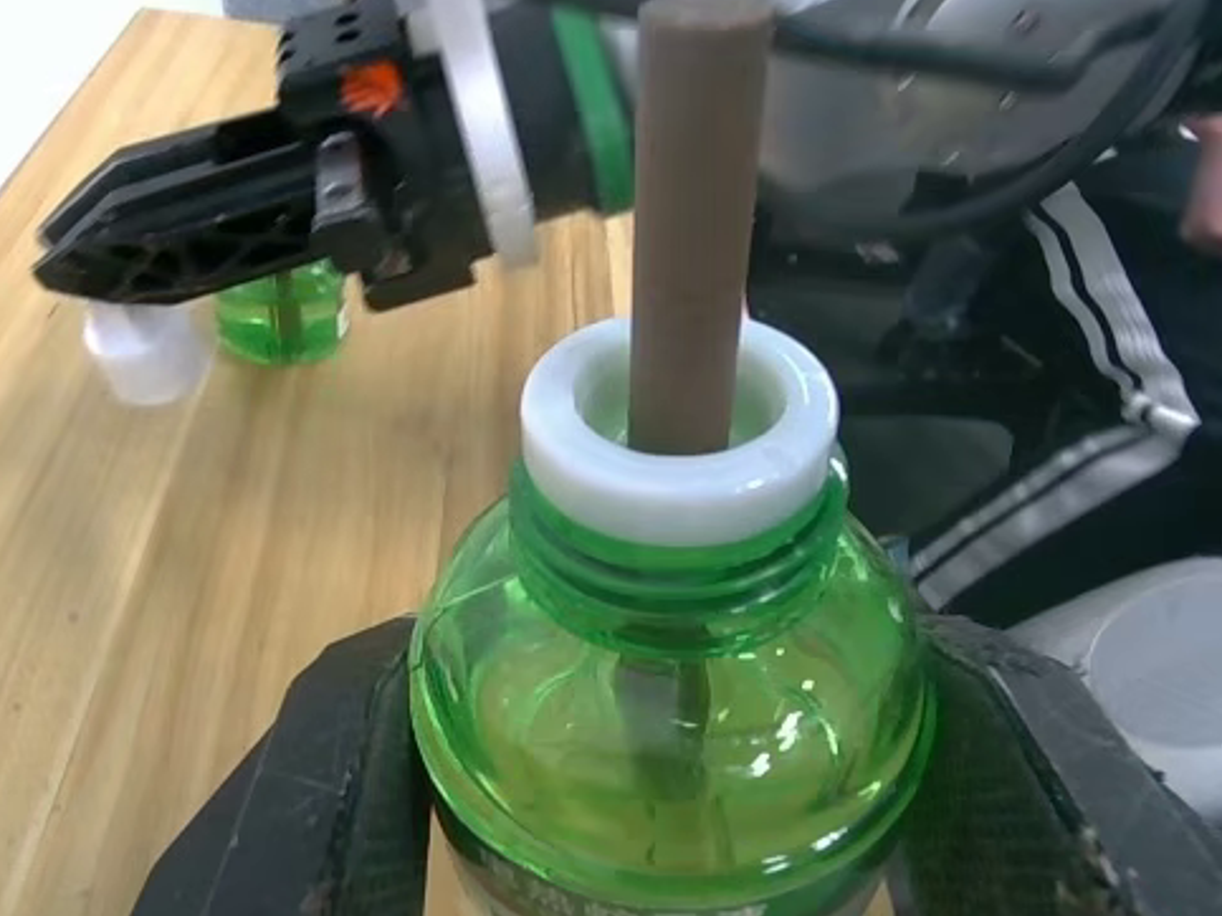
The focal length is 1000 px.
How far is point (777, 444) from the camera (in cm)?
6.4
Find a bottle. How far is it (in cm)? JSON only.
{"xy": [671, 697], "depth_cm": 7.1}
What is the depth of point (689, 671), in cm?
7.0
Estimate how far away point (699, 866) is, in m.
0.071
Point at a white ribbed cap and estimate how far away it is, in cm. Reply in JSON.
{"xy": [729, 494], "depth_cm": 6.1}
